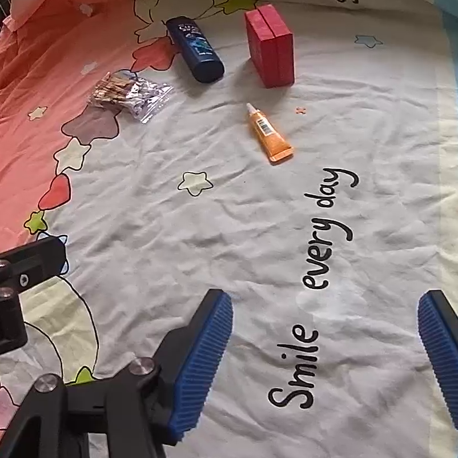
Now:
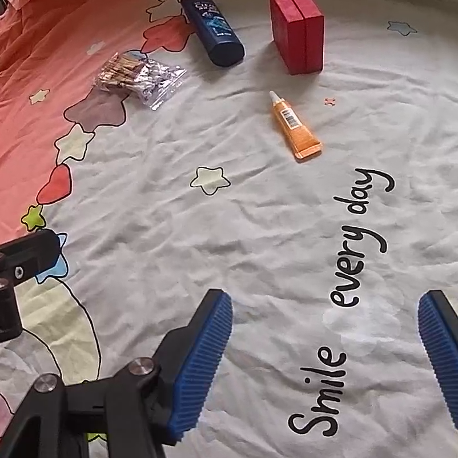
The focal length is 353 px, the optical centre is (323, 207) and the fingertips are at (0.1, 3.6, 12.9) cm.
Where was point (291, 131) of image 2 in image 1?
[266, 138]
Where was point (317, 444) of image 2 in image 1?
[295, 416]
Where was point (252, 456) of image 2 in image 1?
[236, 429]
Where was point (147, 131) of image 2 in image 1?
[138, 142]
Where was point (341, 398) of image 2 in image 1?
[316, 372]
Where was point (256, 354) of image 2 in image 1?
[238, 334]
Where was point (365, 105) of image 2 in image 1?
[333, 112]
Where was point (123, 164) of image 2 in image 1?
[117, 172]
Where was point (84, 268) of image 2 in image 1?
[82, 265]
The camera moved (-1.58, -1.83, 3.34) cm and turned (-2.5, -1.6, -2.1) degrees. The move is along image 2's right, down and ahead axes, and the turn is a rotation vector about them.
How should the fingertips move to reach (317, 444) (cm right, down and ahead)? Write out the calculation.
Match in image 1: (295, 416)
Lens distortion: too large to triangulate
Depth by eye: about 20.3 cm
Right of the camera: about -0.5 cm
Down from the camera: about 16.3 cm
From the fingertips = (right, down, depth) - fingertips = (-0.5, 16.3, 20.3) - (0.1, 3.6, 12.9) = (-0.6, 12.7, 7.4) cm
Between the fingers? no
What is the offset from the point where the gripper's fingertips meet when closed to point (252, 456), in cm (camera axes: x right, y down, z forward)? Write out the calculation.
Match in image 1: (236, 429)
Lens distortion: too large to triangulate
Depth by eye: about 19.7 cm
Right of the camera: about -5.0 cm
Down from the camera: about 17.3 cm
From the fingertips = (right, down, depth) - fingertips = (-5.0, 17.3, 19.7) - (0.1, 3.6, 12.9) = (-5.1, 13.7, 6.8) cm
Between the fingers? no
